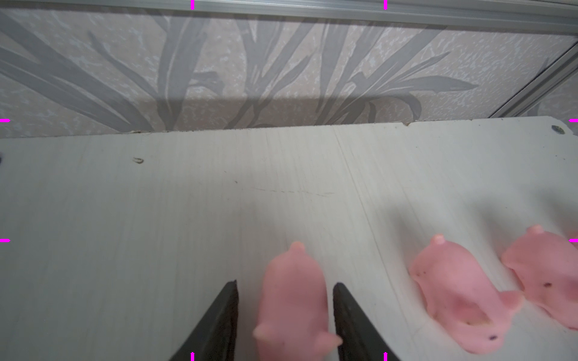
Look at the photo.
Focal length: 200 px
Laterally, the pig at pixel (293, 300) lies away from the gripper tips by 0.3 centimetres right.
